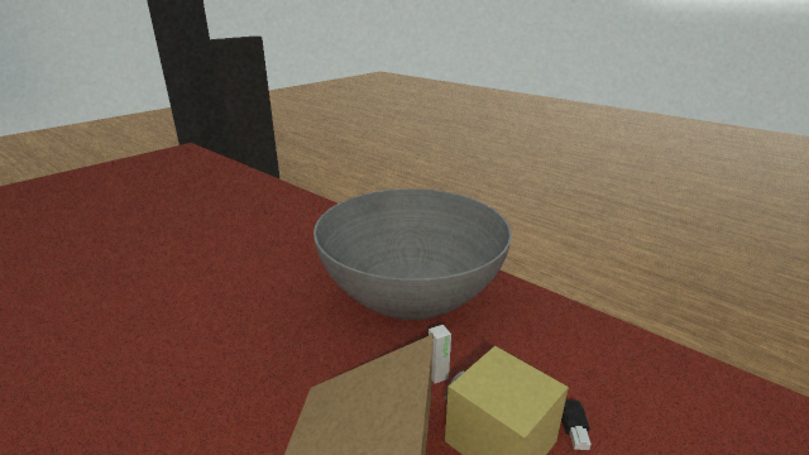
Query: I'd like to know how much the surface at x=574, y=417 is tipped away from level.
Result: 2 degrees
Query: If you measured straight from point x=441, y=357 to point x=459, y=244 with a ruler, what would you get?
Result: 20 centimeters
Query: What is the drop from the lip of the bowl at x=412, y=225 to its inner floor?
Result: 8 centimeters
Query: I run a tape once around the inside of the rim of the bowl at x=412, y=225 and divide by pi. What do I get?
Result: 21 centimeters
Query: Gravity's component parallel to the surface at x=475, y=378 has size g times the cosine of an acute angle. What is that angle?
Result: 90 degrees
